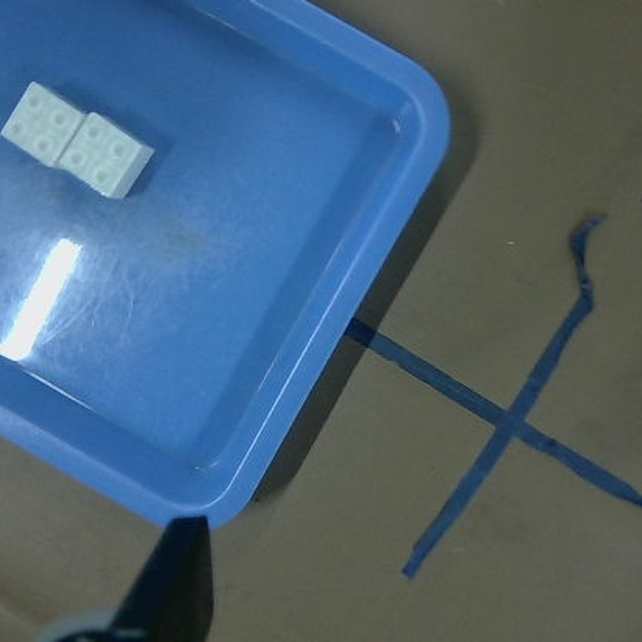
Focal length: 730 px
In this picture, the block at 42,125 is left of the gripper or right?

left

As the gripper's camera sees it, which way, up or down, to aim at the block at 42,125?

up

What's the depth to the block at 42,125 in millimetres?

371

